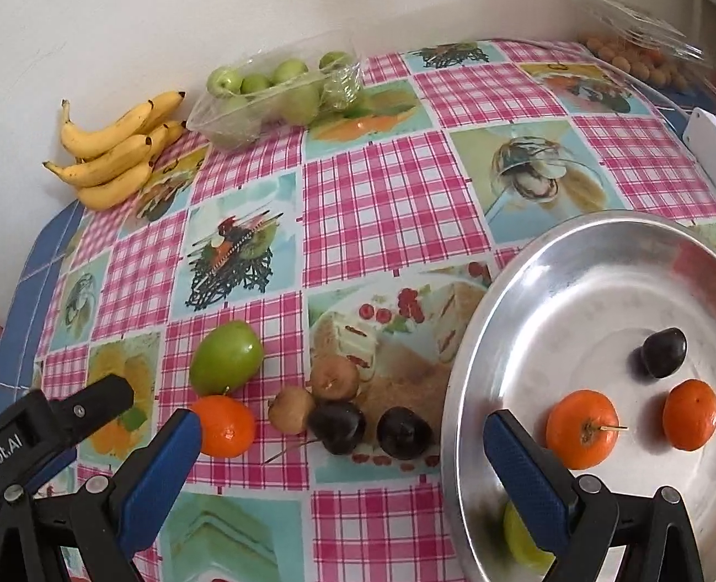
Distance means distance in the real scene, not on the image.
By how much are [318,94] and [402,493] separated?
1.053 feet

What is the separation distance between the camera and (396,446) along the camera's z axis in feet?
0.476

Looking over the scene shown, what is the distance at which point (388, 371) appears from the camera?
182 millimetres

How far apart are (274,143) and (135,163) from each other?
205 mm

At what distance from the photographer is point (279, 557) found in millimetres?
143

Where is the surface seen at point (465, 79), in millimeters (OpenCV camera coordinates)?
(115, -225, 295)

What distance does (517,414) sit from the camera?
15.0 cm

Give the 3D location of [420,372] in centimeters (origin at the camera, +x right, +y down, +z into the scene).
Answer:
(3.4, 4.4, 17.7)

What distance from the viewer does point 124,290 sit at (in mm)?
285

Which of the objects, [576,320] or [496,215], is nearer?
[576,320]

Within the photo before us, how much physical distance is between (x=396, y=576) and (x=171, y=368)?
209mm

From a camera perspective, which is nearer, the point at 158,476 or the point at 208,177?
the point at 158,476

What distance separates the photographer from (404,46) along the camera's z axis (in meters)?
0.347

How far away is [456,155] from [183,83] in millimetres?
377

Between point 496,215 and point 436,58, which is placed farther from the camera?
point 436,58

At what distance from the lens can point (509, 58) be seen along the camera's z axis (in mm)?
299

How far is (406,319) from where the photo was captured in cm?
19.2

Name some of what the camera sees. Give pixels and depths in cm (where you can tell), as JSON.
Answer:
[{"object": "green fruit", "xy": [226, 358], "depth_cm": 17.7}, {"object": "tangerine", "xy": [226, 427], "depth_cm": 15.7}, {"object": "steel plate", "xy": [475, 379], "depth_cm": 14.1}, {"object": "dark plum", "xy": [665, 352]}, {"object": "yellow-green fruit", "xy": [522, 541], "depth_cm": 9.8}]
